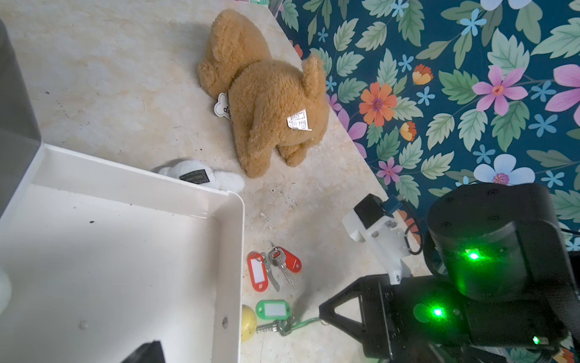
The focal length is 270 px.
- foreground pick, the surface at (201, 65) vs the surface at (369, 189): the surface at (201, 65)
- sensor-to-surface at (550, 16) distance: 40.9 cm
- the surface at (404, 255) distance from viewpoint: 25.1 cm
